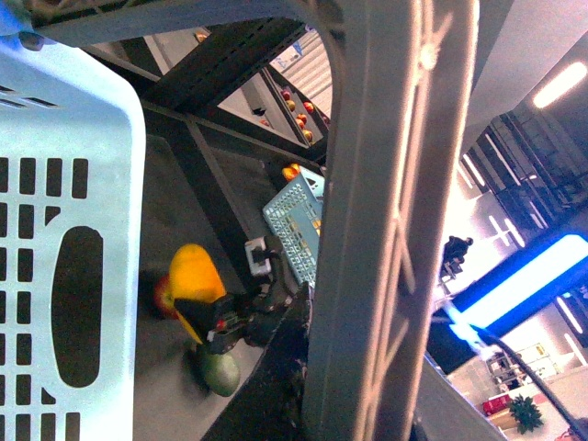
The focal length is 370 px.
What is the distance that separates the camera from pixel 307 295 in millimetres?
92

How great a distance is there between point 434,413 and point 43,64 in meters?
0.178

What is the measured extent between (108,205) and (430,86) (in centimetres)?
22.4

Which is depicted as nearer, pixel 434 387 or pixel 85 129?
pixel 434 387

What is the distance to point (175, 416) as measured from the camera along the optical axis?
0.492 m

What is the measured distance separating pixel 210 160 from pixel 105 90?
0.645 metres

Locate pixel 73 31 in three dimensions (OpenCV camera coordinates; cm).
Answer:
(-6.2, -5.4, 10.2)

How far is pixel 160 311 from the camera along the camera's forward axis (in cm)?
56.0

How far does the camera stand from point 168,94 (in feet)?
2.635

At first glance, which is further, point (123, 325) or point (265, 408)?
point (123, 325)

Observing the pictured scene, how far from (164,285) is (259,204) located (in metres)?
0.558

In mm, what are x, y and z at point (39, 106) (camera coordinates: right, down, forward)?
(-138, -65, 197)

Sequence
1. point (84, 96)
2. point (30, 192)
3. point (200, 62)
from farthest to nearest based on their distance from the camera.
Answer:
point (200, 62)
point (30, 192)
point (84, 96)

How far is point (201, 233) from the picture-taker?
763mm

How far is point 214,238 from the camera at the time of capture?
2.604 feet

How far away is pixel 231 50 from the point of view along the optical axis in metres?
0.756

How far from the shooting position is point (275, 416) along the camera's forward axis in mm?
60
